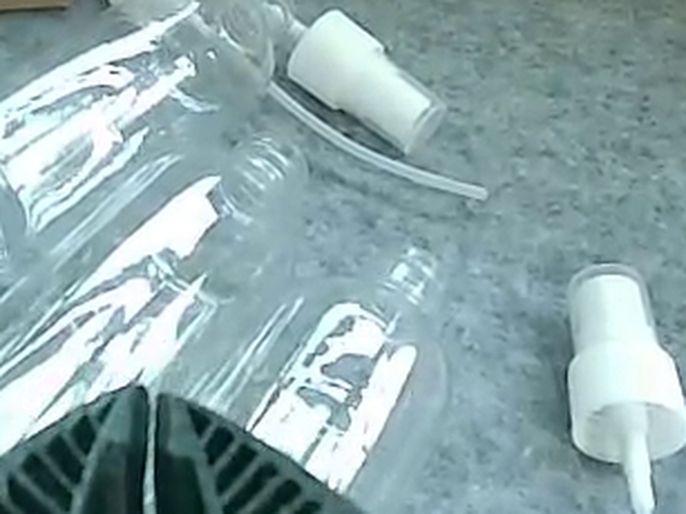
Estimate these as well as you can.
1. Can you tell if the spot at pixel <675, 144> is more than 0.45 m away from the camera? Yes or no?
No
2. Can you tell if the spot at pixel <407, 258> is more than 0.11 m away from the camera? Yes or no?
Yes
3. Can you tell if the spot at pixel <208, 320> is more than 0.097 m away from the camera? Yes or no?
Yes
